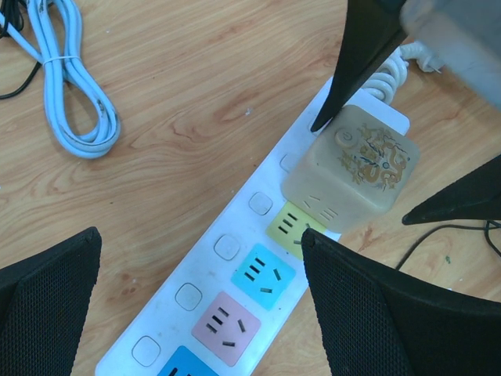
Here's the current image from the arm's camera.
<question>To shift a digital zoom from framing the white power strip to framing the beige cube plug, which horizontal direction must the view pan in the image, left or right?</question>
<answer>right</answer>
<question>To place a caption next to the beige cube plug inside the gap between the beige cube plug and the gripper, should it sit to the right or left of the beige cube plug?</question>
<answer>left</answer>
